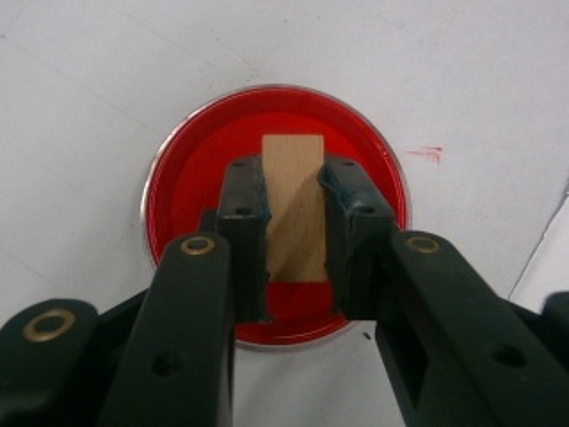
Measured point to point, the wooden block at [297, 178] and the point at [120, 25] are 9.1 cm apart.
The point at [308, 93] and the red dish at [187, 169] are 4.3 cm apart.
From where the picture was taken, the red dish at [187, 169] is about 11.4 cm away.
The point at [317, 40] lies at roughly 13.5 cm from the camera.
The z-distance from the camera to the wooden block at [297, 178] is 9.8 cm.
The Euclidean distance from the point at [191, 118] to the point at [80, 249] measures 5.6 cm.
The depth of the point at [80, 249] is 12.3 cm.
